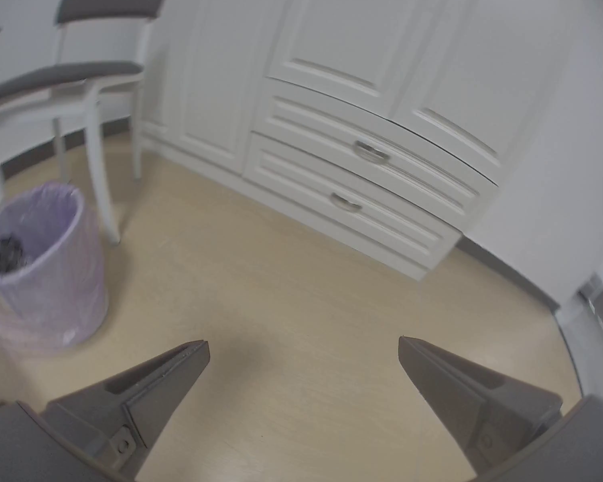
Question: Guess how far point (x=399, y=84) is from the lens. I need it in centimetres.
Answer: 43.5cm

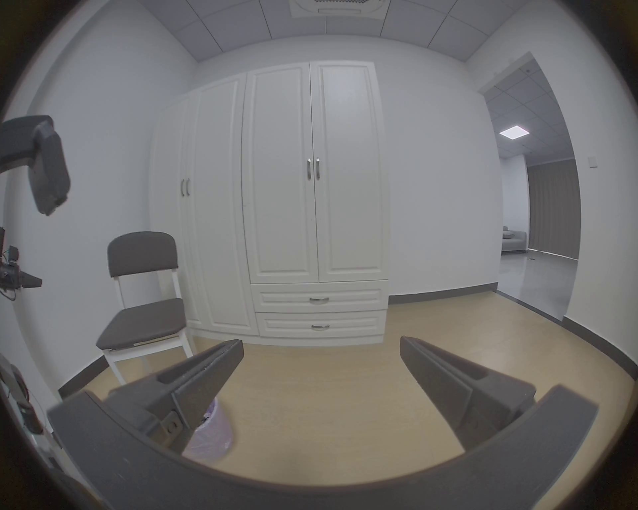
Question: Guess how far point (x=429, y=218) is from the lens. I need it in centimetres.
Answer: 137.4cm

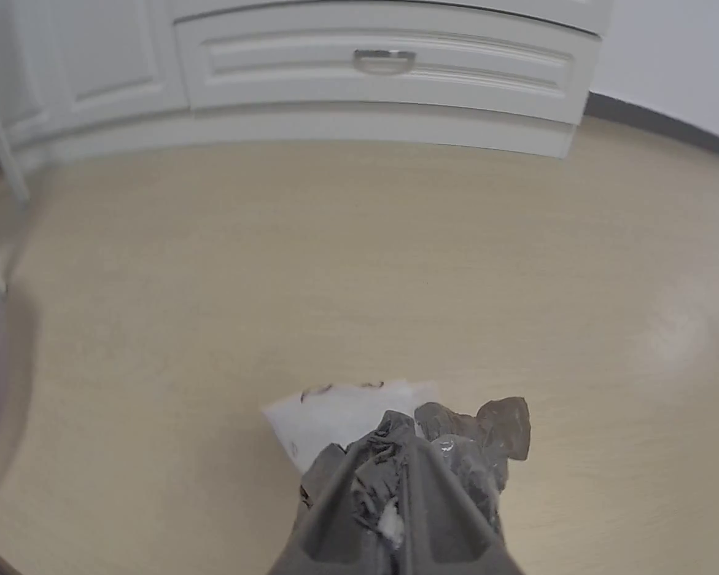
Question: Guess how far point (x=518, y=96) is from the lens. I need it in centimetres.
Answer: 48.8cm

